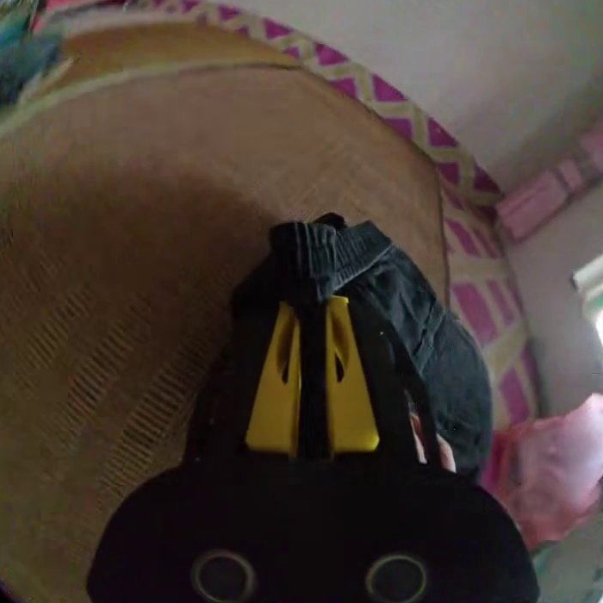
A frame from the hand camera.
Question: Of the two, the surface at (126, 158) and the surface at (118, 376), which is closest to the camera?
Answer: The surface at (118, 376)

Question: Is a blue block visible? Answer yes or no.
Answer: No

